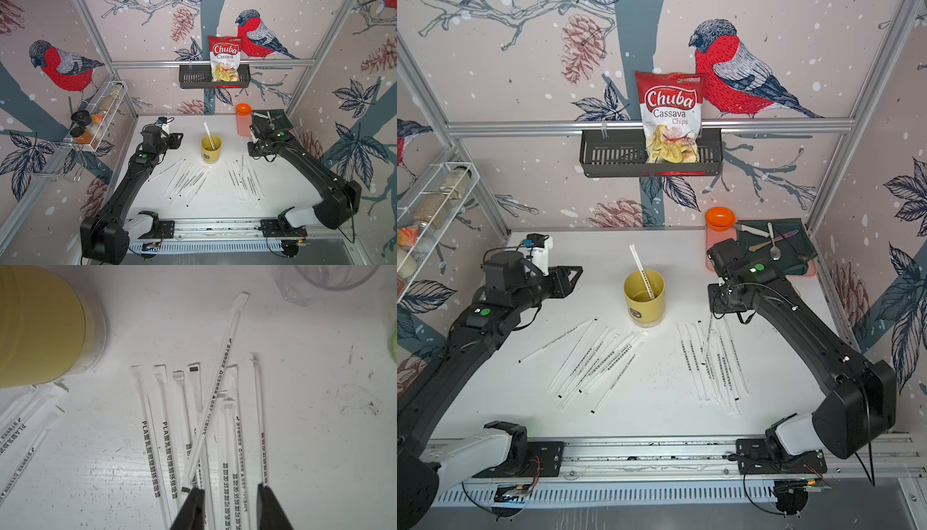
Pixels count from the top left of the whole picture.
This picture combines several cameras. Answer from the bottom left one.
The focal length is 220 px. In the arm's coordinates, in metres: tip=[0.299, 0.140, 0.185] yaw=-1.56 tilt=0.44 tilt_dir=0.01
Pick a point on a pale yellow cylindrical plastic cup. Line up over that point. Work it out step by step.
Pale yellow cylindrical plastic cup: at (4, 309)
Where the gripper would land: (230, 414)
Error right in the image ≈ -0.144 m
Error up in the image ≈ 0.087 m
Image right, in the arm's axes = (cos(yaw), sin(yaw)) = (cos(-1.56), sin(-1.56)) = (0.011, -1.000)
Image up, in the arm's axes = (-sin(yaw), cos(yaw)) = (1.000, 0.011)
Move = error right × image right + error up × image up = -0.144 × (0.011, -1.000) + 0.087 × (1.000, 0.011) = (0.085, 0.145) m
Goal = tip + move = (0.299, 0.140) + (0.085, 0.145) = (0.384, 0.285) m
Length of the move = √(0.085² + 0.145²) = 0.168 m
Already lined up (within 0.02 m)? 0.168 ≥ 0.02, so no
